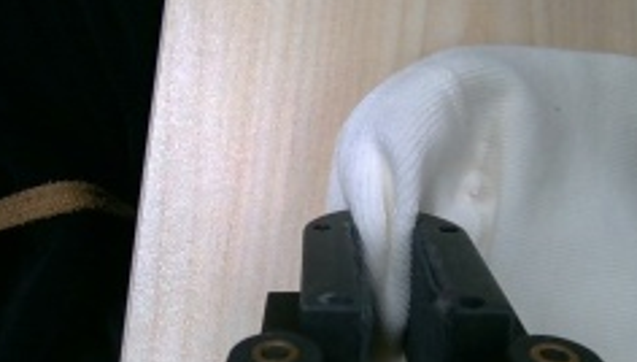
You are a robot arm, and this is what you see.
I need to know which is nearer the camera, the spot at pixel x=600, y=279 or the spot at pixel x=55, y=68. spot at pixel x=600, y=279
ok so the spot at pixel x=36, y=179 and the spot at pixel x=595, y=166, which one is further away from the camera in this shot spot at pixel x=36, y=179
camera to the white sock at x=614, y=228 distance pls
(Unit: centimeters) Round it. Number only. 10
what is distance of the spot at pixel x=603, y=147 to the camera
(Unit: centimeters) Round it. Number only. 10
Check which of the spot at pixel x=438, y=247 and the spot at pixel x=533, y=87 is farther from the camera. spot at pixel x=533, y=87
